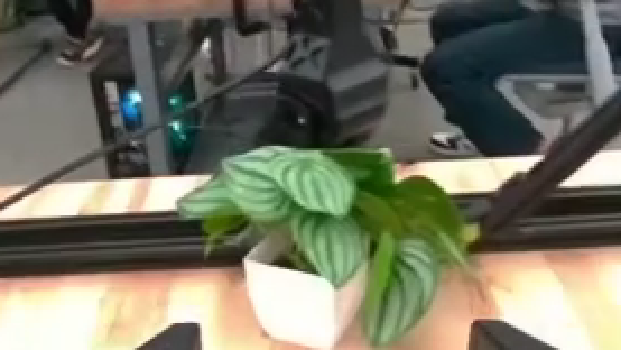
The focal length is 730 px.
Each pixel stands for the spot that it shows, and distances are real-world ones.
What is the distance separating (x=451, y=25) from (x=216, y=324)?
1915mm

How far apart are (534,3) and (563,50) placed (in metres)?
0.242

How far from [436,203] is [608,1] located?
1505 millimetres

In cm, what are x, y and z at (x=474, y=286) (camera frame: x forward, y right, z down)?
(56.7, 12.7, 8.7)

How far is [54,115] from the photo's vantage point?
3.561 m

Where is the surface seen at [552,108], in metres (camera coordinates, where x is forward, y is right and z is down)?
(2.000, 0.651, -0.175)

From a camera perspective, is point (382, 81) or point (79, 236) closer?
point (382, 81)

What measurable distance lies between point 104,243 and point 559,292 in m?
0.379

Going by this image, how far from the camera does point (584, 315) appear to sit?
0.522 meters

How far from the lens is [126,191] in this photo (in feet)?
2.500

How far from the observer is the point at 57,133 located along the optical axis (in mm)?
3327

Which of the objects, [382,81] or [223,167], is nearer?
[223,167]

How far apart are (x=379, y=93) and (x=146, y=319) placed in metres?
0.250

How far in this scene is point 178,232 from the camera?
2.101ft

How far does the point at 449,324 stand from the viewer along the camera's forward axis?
1.717 feet

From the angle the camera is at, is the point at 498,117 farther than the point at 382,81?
Yes

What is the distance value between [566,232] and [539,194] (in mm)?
43

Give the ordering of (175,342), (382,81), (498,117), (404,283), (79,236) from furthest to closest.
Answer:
(498,117) > (79,236) > (382,81) > (404,283) > (175,342)

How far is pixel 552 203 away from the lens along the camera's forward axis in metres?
0.638

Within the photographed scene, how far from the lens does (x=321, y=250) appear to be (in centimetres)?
43.5

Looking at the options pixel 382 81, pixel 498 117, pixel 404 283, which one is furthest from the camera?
pixel 498 117

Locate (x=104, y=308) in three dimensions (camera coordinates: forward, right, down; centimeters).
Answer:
(56.7, -16.5, 10.7)

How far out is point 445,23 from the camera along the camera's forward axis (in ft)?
7.570
